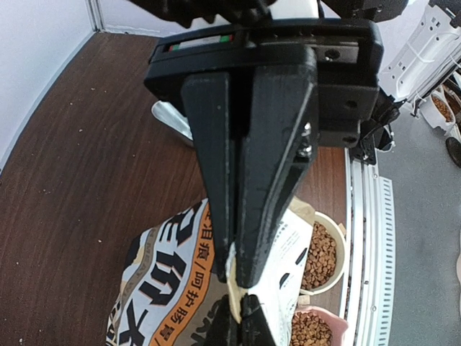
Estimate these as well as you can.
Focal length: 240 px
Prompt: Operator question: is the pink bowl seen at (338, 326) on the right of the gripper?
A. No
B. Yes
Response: B

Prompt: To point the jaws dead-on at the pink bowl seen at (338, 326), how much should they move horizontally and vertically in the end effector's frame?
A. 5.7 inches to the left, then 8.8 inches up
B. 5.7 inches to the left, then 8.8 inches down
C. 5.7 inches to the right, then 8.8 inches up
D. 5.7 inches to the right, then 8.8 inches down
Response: D

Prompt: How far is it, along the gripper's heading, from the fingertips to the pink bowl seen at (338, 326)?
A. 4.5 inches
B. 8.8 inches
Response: A

